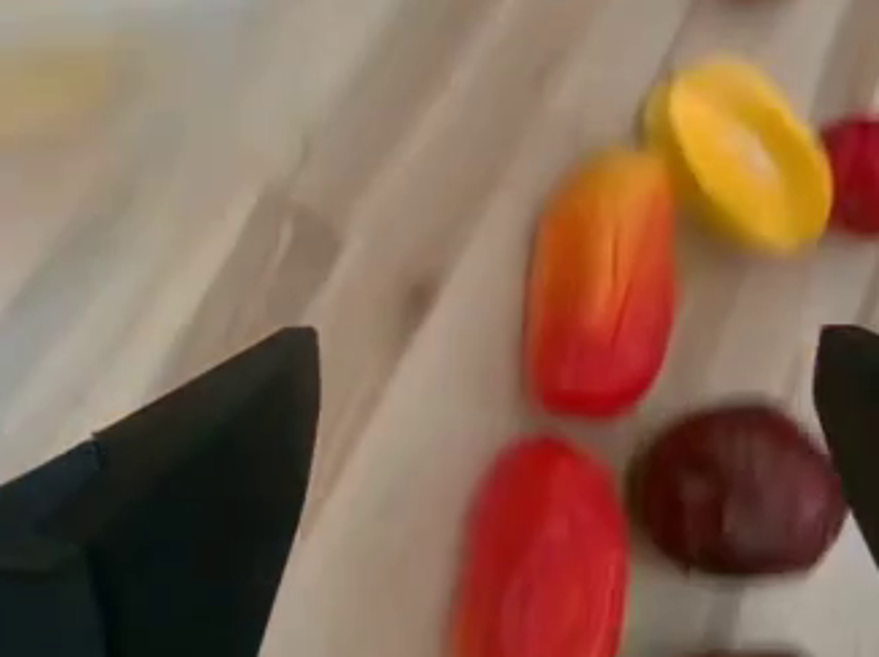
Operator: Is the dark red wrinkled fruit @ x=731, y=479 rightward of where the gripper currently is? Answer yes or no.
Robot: yes
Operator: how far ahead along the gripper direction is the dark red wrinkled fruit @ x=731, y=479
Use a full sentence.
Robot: For the fingertips to be even with the dark red wrinkled fruit @ x=731, y=479, the arm must advance 7.3 in.
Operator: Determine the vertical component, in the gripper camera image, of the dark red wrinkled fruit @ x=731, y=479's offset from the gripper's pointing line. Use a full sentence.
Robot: In the wrist view, the vertical jog that puts the tool tip in line with the dark red wrinkled fruit @ x=731, y=479 is 6.1 in down.
